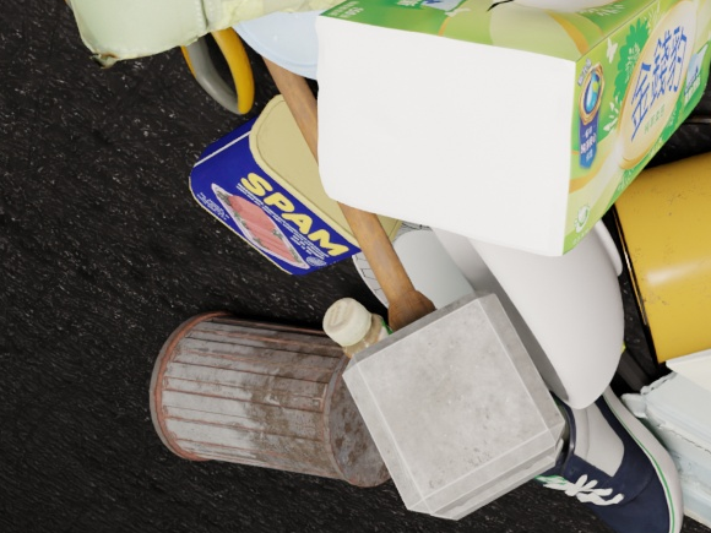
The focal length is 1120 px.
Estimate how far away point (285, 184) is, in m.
0.70
